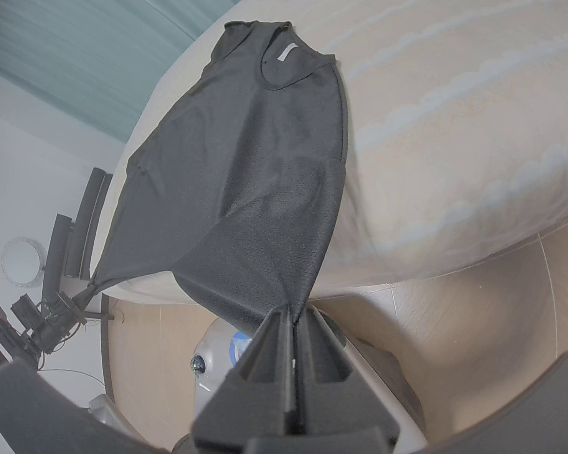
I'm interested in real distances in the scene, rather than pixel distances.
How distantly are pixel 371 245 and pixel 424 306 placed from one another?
0.42 metres

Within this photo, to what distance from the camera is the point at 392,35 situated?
0.409ft

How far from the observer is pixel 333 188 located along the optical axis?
11.6 cm

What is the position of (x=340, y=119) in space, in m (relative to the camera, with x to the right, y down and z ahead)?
(0.044, -0.081, 0.135)

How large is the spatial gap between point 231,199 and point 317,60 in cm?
17.1

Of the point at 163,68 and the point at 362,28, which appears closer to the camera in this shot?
the point at 362,28

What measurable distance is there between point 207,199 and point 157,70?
1972 millimetres

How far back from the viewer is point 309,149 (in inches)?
5.60

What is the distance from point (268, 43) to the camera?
22.6 centimetres

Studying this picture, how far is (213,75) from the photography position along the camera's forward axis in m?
0.30

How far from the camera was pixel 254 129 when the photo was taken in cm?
18.7

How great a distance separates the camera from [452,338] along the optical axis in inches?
13.28

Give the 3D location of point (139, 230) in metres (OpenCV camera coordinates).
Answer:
(-0.256, 0.012, 0.308)

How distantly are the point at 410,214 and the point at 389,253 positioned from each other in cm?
3.5

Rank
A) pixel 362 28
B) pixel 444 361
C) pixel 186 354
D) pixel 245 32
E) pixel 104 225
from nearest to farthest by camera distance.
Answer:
1. pixel 362 28
2. pixel 245 32
3. pixel 444 361
4. pixel 104 225
5. pixel 186 354

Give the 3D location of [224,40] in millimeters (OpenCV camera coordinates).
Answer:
(-140, -417, 323)

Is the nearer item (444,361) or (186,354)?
(444,361)

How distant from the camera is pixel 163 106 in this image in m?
0.54

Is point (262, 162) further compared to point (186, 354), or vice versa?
point (186, 354)

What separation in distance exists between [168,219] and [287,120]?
0.21 meters

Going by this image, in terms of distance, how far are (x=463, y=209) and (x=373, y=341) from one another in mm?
472

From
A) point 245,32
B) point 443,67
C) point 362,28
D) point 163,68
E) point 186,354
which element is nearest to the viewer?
point 443,67

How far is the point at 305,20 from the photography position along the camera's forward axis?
0.21 meters
